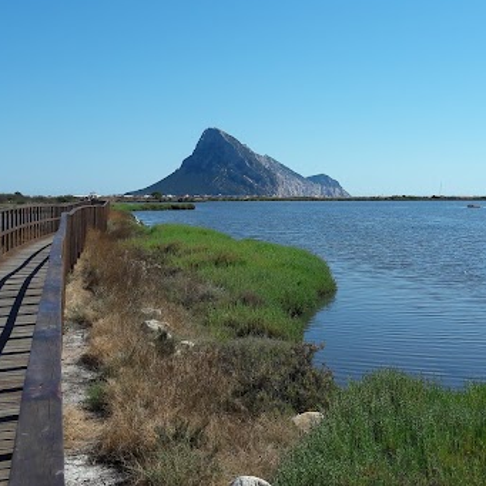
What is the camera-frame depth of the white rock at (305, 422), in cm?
902.0
